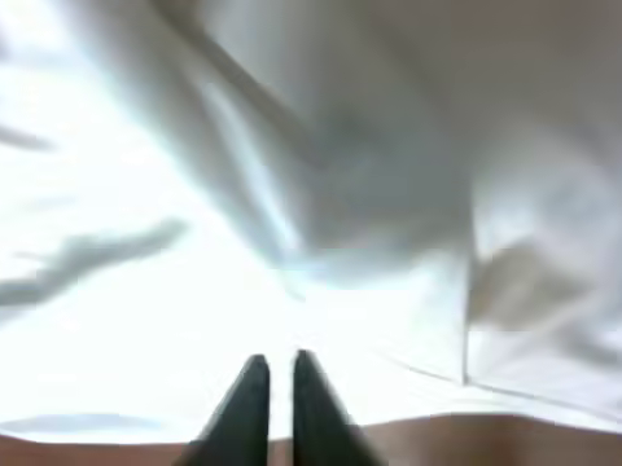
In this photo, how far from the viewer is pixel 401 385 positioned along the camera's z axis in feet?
0.587

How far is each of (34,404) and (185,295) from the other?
14.0 cm

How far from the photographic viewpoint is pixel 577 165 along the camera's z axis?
12.2 centimetres

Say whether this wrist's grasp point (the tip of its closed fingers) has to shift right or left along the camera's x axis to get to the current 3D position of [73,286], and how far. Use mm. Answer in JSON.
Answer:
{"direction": "left", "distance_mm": 104}

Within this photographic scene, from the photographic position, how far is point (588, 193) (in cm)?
12.4

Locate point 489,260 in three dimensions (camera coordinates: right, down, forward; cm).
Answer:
(5.8, 0.9, 14.1)

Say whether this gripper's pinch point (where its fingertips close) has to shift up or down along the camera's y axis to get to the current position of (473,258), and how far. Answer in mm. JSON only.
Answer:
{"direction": "up", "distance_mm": 26}

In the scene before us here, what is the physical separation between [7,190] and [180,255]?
0.082 m

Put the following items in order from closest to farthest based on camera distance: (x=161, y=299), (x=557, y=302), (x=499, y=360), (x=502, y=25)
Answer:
(x=502, y=25), (x=557, y=302), (x=499, y=360), (x=161, y=299)

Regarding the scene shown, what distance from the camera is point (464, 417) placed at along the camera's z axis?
182mm

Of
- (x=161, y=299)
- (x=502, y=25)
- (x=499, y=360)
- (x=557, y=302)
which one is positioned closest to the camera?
(x=502, y=25)

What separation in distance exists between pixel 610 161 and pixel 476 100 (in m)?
0.040

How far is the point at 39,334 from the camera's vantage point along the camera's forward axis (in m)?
0.206

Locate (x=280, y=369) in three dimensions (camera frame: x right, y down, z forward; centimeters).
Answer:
(-1.4, 6.1, 18.9)

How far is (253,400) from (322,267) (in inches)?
3.58

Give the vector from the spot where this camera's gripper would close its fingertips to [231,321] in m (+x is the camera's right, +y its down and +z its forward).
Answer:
(-0.028, 0.004, 0.085)

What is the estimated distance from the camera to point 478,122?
12.3 cm

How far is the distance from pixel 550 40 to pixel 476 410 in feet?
0.463

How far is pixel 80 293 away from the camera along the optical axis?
0.189 metres

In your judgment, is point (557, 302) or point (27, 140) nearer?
point (557, 302)

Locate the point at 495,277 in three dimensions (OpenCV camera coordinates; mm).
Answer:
(61, 15, 143)

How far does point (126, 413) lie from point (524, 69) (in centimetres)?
24.0

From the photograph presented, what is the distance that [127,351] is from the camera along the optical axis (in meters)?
0.200

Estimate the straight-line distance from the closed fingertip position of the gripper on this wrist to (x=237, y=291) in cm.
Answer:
8.1

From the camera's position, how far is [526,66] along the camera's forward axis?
0.371ft

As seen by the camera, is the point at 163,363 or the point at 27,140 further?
the point at 163,363

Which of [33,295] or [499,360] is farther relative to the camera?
[33,295]
